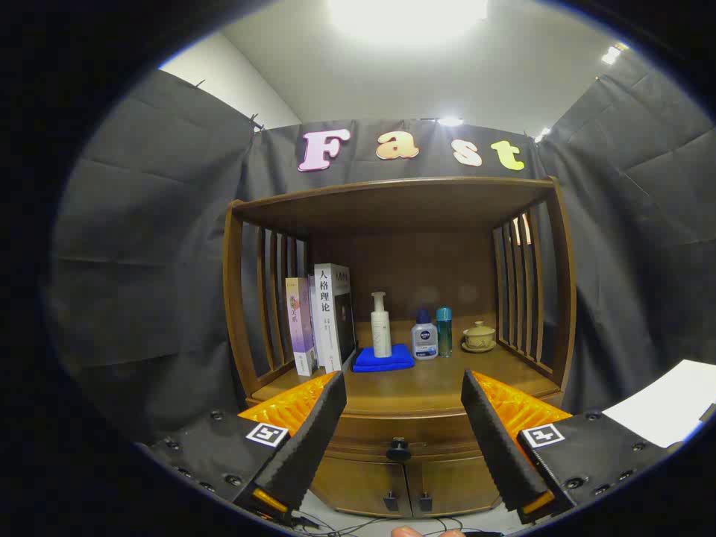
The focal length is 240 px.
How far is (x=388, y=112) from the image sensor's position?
258.1 centimetres

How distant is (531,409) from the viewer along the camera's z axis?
71 mm

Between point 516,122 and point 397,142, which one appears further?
point 516,122

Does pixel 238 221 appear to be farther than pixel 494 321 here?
No

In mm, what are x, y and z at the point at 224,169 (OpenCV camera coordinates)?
(-754, -598, 1065)

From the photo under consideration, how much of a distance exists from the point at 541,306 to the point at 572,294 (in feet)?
0.337

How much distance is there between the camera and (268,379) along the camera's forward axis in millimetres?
428

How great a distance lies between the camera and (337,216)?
482mm

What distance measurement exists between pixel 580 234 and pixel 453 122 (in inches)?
45.63

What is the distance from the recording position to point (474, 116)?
7.551ft

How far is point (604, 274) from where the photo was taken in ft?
2.056

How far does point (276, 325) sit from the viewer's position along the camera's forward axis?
1.661ft

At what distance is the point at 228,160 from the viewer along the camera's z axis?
43.07 inches

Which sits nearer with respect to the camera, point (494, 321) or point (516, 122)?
point (494, 321)

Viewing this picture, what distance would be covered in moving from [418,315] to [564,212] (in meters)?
0.401

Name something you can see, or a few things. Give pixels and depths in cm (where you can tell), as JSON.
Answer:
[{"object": "white sheet", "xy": [676, 403]}, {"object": "white pump bottle", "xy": [380, 326], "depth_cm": 55.5}, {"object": "dark round knob", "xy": [398, 450], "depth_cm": 27.2}, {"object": "small grey-and-blue bottle", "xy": [424, 337], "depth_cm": 53.0}, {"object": "lidded tea cup", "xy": [479, 336], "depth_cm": 50.7}, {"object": "folded blue cloth", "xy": [373, 363], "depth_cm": 49.4}]

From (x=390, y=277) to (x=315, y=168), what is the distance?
2.960 ft

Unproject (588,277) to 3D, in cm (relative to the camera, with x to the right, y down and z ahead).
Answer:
(98.2, 3.4, 70.4)
